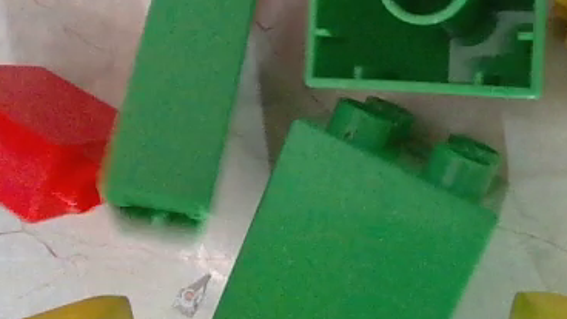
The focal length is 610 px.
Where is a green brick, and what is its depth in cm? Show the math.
Location: (347, 305)
Edges: (257, 214), (453, 307)
Size in the image = √((453 − 257)² + (307 − 214)²) = 217 px
Real size ≈ 3.0 cm
Depth = focal length × real size / size in the image = 610 × 3.0 / 217 = 8.4 cm
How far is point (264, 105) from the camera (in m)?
0.124
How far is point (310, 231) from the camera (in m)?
0.087
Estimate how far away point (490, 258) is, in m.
0.109
